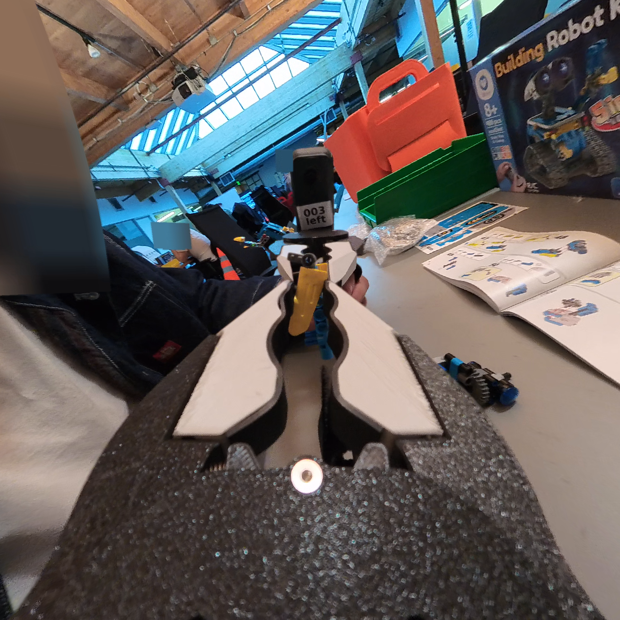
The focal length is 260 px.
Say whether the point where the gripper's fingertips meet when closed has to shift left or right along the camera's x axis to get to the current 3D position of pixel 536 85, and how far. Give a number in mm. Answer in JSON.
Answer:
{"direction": "right", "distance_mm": 306}

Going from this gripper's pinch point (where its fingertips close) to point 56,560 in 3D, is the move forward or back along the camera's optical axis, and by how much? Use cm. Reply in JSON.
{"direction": "back", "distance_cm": 10.8}

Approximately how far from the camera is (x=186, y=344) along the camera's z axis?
0.413 meters

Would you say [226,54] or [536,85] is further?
[226,54]

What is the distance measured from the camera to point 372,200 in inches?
29.53

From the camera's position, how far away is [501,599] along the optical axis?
38mm

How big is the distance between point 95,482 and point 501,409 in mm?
241

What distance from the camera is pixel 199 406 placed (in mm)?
69

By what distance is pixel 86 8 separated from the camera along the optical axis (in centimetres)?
286.0

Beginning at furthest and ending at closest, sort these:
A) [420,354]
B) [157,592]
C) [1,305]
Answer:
[1,305] → [420,354] → [157,592]

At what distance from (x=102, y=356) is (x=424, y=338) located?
15.15 inches

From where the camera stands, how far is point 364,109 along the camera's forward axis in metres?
0.683

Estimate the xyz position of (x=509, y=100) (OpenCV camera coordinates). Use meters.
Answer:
(0.308, -0.322, 0.400)

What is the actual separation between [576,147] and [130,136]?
5.891 m

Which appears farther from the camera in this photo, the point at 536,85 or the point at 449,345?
the point at 536,85

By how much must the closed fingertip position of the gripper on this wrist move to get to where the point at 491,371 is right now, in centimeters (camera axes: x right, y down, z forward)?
(15.4, 6.7, 6.8)

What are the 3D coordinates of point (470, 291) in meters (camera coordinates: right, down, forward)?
(0.196, -0.023, 0.319)

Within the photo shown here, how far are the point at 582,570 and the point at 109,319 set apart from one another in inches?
18.43

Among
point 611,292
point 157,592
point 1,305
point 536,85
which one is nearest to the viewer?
point 157,592

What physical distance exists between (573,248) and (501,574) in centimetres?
35.5

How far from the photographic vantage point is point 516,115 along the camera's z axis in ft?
1.327

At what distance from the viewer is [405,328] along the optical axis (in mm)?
326

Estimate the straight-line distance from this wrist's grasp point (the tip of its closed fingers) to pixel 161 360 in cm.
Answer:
34.5

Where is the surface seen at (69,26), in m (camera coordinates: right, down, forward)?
(-2.647, -3.124, 2.868)

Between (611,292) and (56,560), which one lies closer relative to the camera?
(56,560)

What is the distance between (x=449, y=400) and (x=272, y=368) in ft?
0.168

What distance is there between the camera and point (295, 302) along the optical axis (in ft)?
0.463
